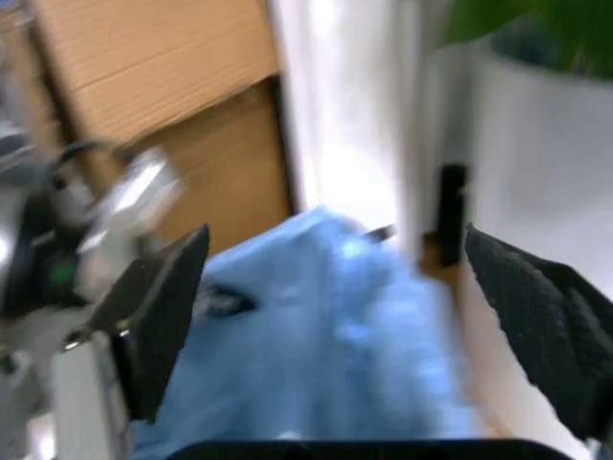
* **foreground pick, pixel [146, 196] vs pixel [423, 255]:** pixel [146, 196]
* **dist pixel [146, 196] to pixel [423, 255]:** 698 millimeters
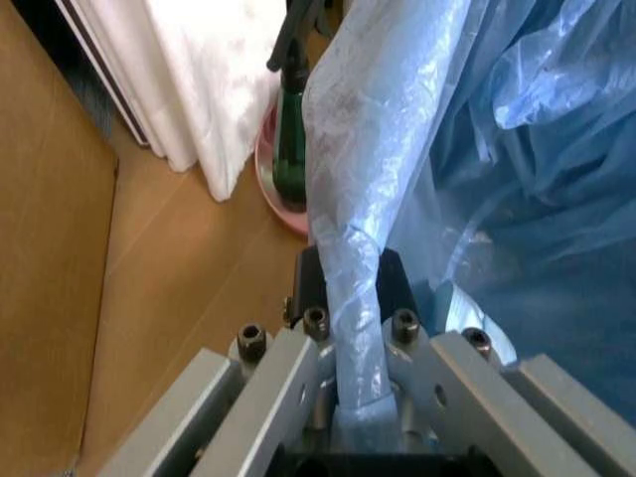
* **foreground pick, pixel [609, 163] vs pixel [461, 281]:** pixel [609, 163]
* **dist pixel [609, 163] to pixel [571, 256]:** 52 millimeters
